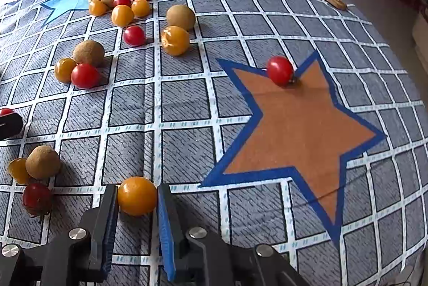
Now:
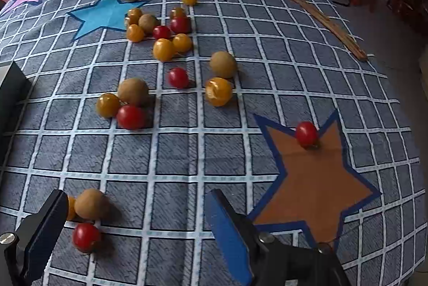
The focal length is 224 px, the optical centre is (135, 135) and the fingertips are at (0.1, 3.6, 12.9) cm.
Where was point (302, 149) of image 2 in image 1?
[278, 88]
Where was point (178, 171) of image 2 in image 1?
[132, 121]
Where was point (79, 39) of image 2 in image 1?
[48, 24]
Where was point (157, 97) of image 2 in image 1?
[115, 57]
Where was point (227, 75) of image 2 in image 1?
[185, 26]
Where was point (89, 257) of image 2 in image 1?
[42, 222]
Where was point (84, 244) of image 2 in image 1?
[31, 203]
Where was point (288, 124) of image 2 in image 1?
[258, 65]
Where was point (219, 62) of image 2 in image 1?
[176, 15]
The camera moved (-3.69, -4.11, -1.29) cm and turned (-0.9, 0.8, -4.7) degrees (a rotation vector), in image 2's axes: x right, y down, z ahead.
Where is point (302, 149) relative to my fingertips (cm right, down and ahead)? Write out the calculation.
Same point in image 1: (278, 88)
Lens distortion: too large to triangulate
Depth by eye: about 15.5 cm
Right of the camera: about 14.5 cm
Down from the camera: about 1.3 cm
Offset = (right, down, depth) - fingertips = (14.5, 1.3, 15.5) - (0.1, 3.6, 12.9) = (14.4, -2.3, 2.6) cm
If I closed now, would that point be between the fingertips? no
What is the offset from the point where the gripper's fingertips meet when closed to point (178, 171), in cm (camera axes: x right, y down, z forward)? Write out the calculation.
Same point in image 1: (132, 121)
Lens distortion: small
Corrected for the turn = (132, 121) rotated by (0.9, -0.8, 4.7) degrees = (130, 117)
Disparity in y = 117 - 171 = -54 px
Pixels from centre = 117 - 135 = -18 px
Depth = (focal length * move down - pixels from centre * move ahead) / disparity = (224 * (-4.11) - (-18) * (-1.29)) / (-54) = (-920.64 - 23.22) / (-54) = -943.86 / (-54) = 17.5 cm
Right of the camera = (x - centre x) * depth / focal length = (178 - 135) * 17.5 / 224 = 3.4 cm
Down from the camera = (y - centre y) * depth / focal length = (171 - 135) * 17.5 / 224 = 2.8 cm
Offset = (right, down, depth) - fingertips = (3.4, 2.8, 17.5) - (0.1, 3.6, 12.9) = (3.3, -0.8, 4.6) cm
If I closed now, would that point be between the fingertips? no
